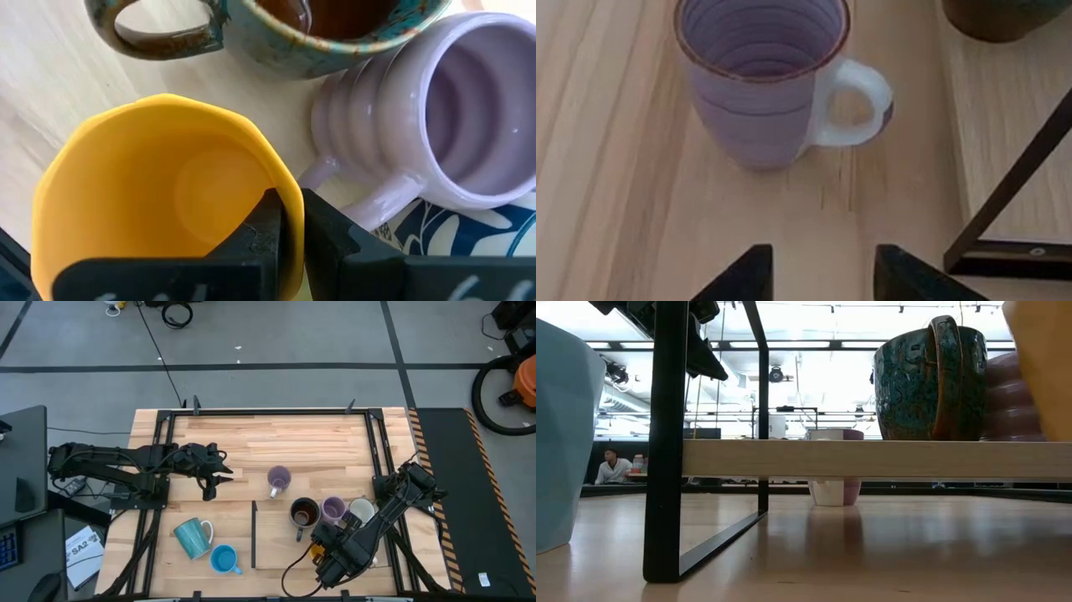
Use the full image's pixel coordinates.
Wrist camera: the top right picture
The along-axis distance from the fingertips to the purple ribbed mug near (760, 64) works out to 21.8 centimeters.
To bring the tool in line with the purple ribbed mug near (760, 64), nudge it left.
